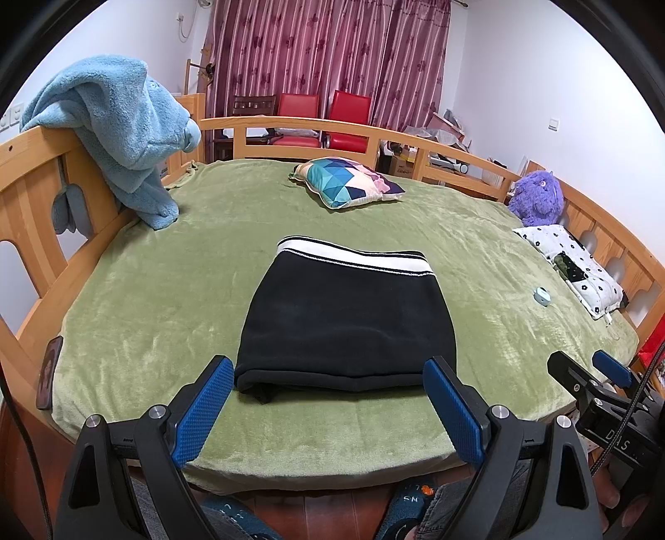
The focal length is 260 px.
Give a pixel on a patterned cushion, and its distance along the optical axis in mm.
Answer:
[349, 187], 793 mm

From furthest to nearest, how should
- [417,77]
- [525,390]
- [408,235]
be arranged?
1. [417,77]
2. [408,235]
3. [525,390]

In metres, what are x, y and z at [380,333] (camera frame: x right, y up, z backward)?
(0.076, -0.066, -0.370)

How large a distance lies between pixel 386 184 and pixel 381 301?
0.644 meters

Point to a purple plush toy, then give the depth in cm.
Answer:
[536, 200], 104.3 cm

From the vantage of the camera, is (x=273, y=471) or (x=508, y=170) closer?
(x=273, y=471)

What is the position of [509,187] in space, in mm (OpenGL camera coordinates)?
(1170, 654, -1261)

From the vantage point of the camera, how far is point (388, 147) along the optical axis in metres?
1.874

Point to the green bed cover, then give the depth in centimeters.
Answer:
(158, 291), 42.7 centimeters

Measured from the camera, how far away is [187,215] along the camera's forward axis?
2.231 feet

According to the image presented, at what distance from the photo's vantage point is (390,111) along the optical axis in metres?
2.073

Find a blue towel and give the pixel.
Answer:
(125, 129)

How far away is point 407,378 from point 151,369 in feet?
1.224

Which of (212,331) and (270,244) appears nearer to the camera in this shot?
(212,331)

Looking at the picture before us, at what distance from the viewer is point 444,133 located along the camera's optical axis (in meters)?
1.819

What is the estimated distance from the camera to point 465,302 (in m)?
0.533

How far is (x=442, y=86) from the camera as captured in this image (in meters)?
1.880

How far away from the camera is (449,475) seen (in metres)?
0.488

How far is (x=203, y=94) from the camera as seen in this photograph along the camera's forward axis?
85.3 cm

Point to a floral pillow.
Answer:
(578, 266)

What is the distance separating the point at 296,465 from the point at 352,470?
72mm

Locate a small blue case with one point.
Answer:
(541, 296)

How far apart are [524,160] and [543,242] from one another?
2.834ft
